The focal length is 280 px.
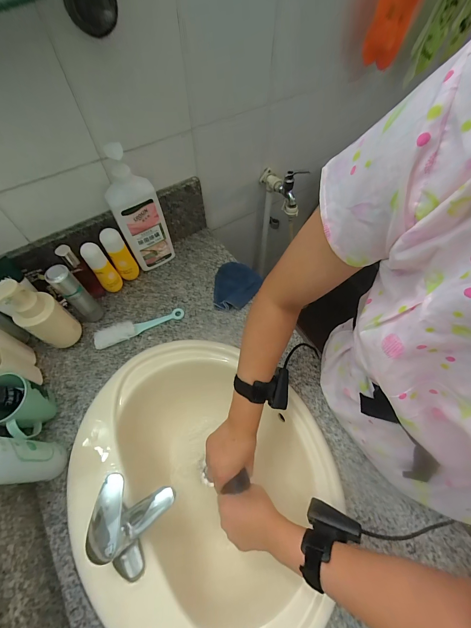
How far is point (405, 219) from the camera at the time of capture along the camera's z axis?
0.699ft

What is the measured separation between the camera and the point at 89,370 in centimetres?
58.3

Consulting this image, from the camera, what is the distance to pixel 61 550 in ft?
1.45

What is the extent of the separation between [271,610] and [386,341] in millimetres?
468

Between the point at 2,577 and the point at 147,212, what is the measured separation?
0.59 meters

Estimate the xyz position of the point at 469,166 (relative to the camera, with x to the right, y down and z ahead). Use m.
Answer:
(0.148, -0.093, 0.174)

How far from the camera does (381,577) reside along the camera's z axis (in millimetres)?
281

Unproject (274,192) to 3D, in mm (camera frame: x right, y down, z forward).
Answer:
(111, -345, 783)

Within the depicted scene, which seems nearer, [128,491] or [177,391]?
[128,491]

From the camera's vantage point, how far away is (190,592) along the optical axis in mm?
419

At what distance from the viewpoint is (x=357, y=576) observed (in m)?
0.29

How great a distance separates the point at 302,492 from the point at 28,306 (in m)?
0.60

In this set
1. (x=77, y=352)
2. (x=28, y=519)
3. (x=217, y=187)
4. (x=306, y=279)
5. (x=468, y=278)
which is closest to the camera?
(x=468, y=278)

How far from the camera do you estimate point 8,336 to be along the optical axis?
1.758 ft

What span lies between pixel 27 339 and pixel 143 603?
511 mm

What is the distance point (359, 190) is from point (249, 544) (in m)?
0.48

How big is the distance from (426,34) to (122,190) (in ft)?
2.64

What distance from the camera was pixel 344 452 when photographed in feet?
1.65

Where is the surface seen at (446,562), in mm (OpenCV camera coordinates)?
(329, 387, 431)

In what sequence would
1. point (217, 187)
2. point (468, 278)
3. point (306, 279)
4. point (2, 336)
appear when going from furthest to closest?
point (217, 187), point (2, 336), point (306, 279), point (468, 278)

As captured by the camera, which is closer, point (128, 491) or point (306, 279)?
point (306, 279)

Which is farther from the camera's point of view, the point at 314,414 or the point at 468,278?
the point at 314,414

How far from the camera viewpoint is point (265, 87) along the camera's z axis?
1.587 feet
